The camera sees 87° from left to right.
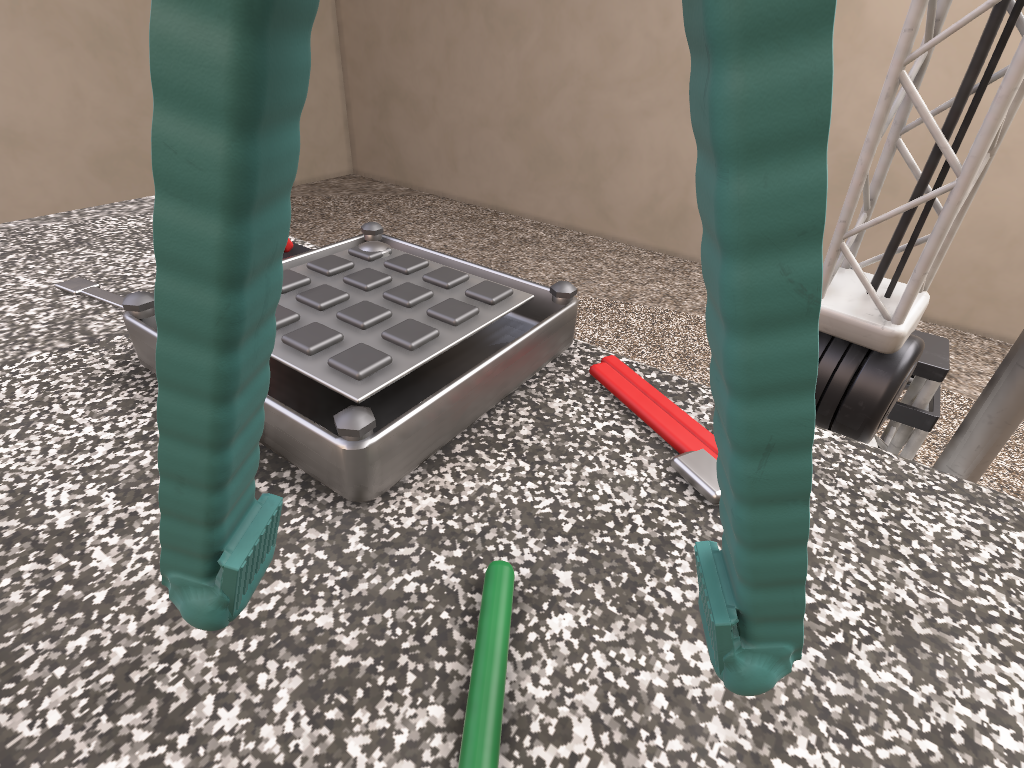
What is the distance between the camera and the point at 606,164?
122.29 inches

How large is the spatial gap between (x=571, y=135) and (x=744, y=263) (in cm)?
336.2

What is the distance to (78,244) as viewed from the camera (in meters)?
0.744

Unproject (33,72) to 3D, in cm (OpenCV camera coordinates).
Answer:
(-230.1, -149.8, 258.2)

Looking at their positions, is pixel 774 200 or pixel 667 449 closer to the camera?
pixel 774 200

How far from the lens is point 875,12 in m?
2.193

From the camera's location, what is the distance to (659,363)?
6.903ft

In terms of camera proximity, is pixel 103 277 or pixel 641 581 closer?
pixel 641 581

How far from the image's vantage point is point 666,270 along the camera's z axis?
9.609ft

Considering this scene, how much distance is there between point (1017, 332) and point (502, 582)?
3.076 metres

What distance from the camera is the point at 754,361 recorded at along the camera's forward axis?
0.134 meters

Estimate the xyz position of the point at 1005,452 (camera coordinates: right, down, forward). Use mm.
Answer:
(1610, 223, 1751)

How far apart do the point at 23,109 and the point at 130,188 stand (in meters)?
0.554

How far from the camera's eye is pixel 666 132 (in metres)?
2.846

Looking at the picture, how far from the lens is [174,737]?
252mm

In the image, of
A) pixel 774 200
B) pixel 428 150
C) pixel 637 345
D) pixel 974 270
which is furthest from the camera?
pixel 428 150

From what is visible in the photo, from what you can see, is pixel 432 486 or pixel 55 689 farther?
pixel 432 486

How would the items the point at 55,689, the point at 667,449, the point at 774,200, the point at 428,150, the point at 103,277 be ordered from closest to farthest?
1. the point at 774,200
2. the point at 55,689
3. the point at 667,449
4. the point at 103,277
5. the point at 428,150

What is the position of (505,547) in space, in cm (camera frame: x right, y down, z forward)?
(-0.4, 10.8, 35.4)

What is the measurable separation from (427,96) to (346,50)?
0.785 m

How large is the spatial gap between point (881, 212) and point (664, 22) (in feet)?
4.523

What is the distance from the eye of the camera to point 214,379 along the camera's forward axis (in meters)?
0.153

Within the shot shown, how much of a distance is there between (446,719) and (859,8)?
298.2cm
